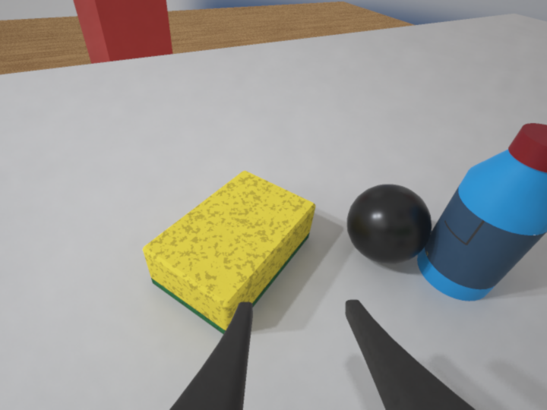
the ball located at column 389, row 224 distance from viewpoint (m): 0.21
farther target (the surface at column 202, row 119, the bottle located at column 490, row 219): surface at column 202, row 119
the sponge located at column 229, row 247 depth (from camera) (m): 0.20
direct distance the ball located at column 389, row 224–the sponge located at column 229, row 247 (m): 0.10
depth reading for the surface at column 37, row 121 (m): 0.36
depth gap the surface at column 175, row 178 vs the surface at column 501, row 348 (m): 0.10
